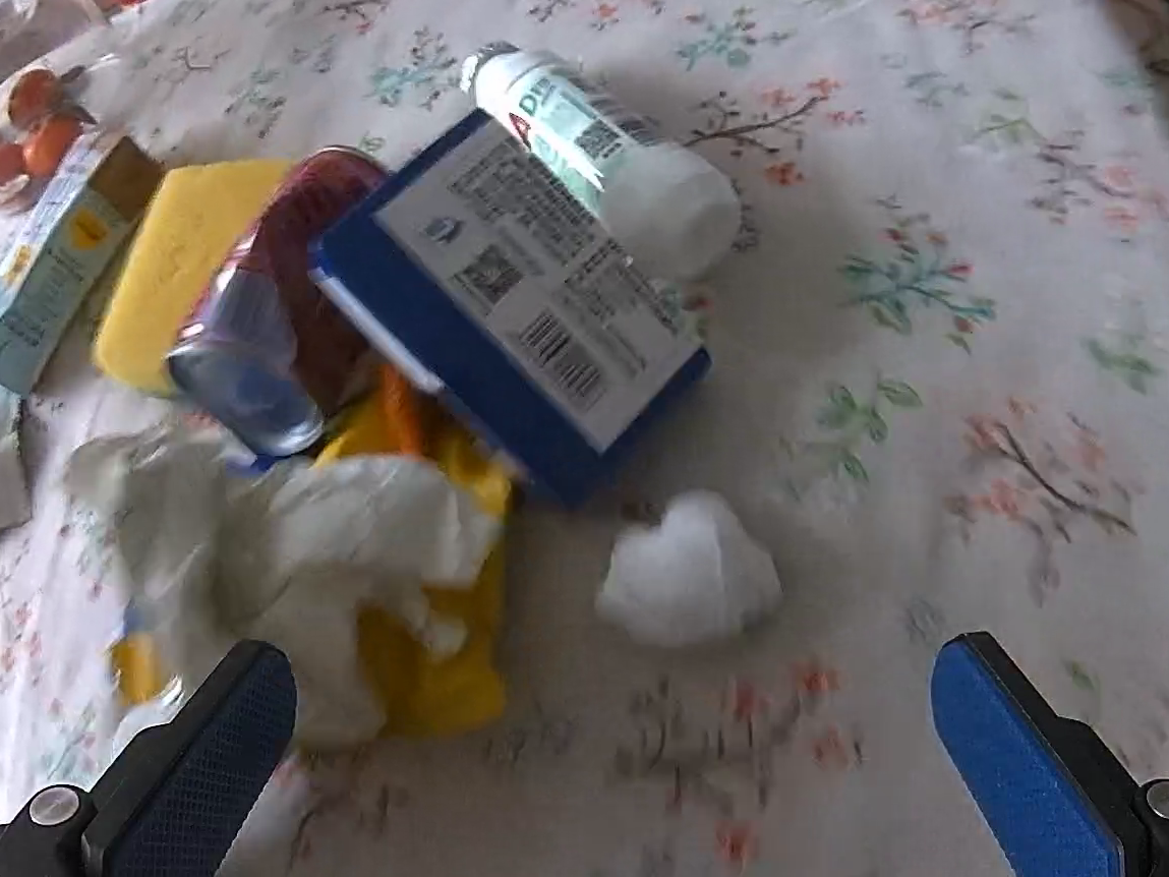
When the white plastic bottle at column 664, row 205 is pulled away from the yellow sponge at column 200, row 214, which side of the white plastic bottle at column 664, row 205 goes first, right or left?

right

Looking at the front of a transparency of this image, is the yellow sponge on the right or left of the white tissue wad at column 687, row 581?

left

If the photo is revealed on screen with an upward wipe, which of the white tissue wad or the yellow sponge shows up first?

the white tissue wad

